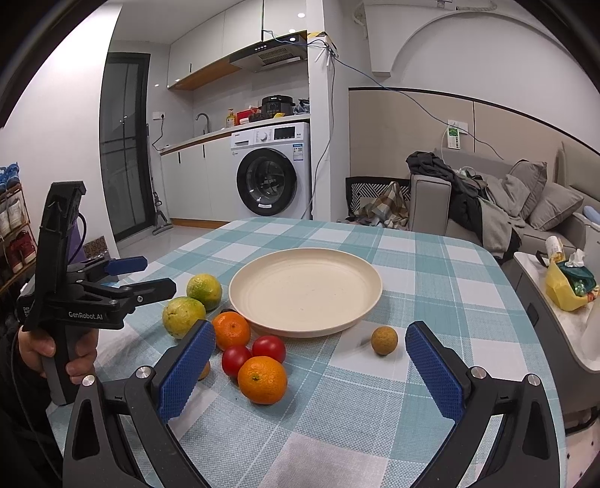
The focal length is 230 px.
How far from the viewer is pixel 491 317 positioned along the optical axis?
0.236 meters

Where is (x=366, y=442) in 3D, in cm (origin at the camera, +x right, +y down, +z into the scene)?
(4.2, 13.8, 13.0)

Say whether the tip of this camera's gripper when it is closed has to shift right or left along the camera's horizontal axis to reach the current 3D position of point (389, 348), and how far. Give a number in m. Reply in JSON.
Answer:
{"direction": "right", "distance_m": 0.074}

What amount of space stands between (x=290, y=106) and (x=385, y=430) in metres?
2.061

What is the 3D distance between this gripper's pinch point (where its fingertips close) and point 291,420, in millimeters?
97

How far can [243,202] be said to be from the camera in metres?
1.680

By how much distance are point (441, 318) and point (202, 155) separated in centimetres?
217.4

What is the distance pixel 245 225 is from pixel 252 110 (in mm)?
1693

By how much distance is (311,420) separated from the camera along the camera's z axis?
152mm

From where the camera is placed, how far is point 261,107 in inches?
63.81

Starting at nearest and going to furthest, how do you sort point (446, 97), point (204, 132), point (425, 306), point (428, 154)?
point (425, 306) < point (428, 154) < point (446, 97) < point (204, 132)

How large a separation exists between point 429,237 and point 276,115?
4.989 feet

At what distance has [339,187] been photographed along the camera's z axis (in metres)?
1.679

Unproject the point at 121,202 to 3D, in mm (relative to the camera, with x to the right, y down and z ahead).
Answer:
(-1996, -598, 1757)

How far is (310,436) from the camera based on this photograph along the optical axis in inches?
5.44

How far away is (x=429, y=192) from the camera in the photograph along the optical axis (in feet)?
3.265

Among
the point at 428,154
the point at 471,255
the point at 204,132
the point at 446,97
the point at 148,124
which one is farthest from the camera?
the point at 204,132

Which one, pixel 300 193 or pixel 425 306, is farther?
pixel 300 193

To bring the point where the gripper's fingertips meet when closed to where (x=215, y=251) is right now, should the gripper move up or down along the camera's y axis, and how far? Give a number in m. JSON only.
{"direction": "up", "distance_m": 0.055}

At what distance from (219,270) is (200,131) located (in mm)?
2710

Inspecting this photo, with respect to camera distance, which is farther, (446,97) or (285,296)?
(446,97)

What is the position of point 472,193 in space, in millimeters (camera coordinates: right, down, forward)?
(855, -347, 961)

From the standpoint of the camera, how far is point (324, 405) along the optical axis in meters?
0.165

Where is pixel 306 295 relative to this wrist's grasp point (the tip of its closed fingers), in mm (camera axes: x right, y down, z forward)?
(-7, 13, 180)

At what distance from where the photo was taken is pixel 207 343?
0.097 m

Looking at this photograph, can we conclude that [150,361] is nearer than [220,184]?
Yes

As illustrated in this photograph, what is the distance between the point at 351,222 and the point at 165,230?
2.022 meters
